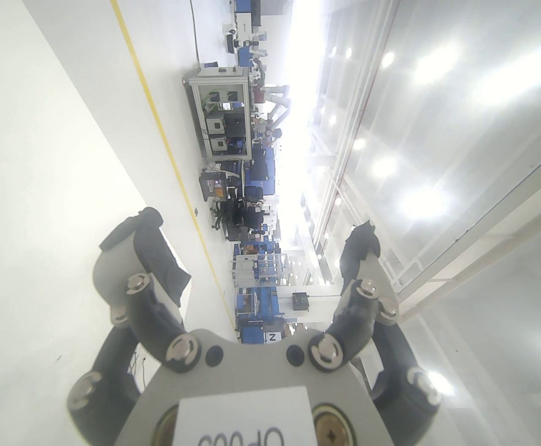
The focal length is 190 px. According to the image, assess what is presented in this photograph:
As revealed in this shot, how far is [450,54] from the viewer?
3400 mm

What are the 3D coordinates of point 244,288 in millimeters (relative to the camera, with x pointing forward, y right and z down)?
(6887, -559, 2455)

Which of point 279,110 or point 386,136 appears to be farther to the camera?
point 386,136

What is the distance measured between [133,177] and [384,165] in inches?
227.09

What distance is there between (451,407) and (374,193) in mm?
5495

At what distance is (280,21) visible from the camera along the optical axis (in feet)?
14.06

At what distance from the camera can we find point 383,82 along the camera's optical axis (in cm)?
473.0

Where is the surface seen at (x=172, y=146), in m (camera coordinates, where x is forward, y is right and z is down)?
(2.252, -1.046, -0.895)

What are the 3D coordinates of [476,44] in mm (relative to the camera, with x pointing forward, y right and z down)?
(3059, 3508, -2885)

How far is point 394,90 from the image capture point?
450.7 centimetres

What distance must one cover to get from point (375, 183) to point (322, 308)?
4874mm

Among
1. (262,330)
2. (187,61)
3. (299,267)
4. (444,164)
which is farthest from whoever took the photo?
(299,267)

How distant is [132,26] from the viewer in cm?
158.9

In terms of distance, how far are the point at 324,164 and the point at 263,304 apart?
5345mm

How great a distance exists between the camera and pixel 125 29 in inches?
59.28

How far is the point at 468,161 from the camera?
11.387 ft

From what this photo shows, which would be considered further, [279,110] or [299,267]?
[299,267]

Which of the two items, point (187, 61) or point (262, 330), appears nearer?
point (187, 61)

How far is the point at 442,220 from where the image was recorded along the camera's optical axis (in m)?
4.18

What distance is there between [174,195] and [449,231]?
5619mm

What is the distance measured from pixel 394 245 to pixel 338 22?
19.651 ft

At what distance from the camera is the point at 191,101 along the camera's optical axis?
294.6 cm

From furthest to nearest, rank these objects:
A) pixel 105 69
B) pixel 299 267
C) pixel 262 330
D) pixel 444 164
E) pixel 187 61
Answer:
1. pixel 299 267
2. pixel 262 330
3. pixel 444 164
4. pixel 187 61
5. pixel 105 69
